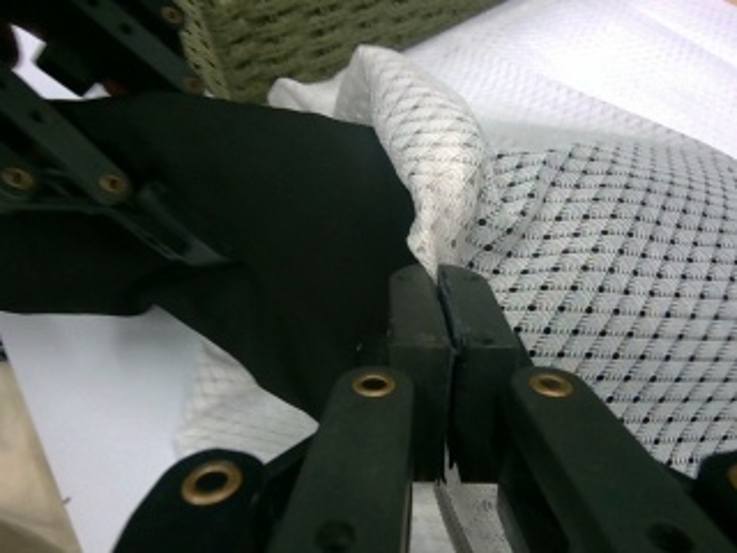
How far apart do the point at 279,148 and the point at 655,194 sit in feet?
0.431

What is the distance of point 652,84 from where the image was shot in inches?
11.89

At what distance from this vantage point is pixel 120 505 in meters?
0.195

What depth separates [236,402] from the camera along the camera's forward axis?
212mm

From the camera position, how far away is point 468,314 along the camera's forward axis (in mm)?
86

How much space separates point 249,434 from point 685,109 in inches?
11.82

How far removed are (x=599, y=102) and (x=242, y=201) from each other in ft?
0.765

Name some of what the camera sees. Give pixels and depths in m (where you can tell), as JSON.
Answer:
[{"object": "black garment", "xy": [259, 217], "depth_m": 0.163}, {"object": "basket", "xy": [330, 28], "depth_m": 0.288}, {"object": "mesh bag", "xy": [664, 300]}]

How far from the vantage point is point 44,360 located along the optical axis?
0.229 metres

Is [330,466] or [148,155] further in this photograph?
[148,155]

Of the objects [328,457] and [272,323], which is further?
[272,323]

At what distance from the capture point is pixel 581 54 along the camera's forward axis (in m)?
0.321

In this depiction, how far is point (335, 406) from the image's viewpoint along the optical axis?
0.067 metres

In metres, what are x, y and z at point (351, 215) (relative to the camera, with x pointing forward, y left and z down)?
(0.166, 0.005, -0.020)

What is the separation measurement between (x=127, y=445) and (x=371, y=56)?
180mm

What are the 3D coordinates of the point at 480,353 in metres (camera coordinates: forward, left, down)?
(0.076, -0.017, 0.012)

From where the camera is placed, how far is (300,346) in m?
0.169

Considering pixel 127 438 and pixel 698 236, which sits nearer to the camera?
pixel 698 236
